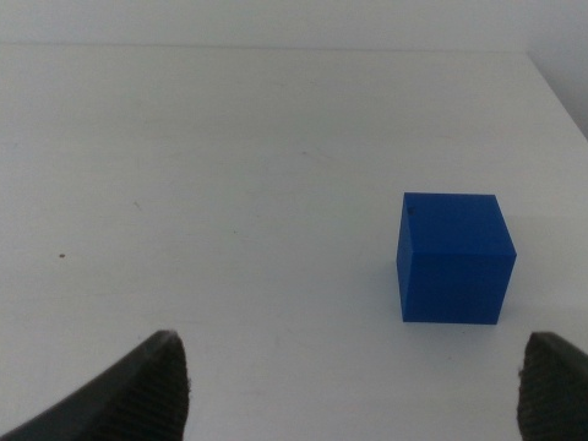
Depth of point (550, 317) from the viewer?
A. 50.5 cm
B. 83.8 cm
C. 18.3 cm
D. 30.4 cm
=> D
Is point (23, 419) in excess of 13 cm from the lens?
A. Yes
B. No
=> A
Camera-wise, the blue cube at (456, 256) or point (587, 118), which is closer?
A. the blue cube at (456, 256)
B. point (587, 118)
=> A
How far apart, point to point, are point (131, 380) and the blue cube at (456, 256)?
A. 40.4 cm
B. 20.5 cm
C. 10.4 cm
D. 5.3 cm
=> B
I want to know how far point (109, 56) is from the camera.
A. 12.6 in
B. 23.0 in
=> B
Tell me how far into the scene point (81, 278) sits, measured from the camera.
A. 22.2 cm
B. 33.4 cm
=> B
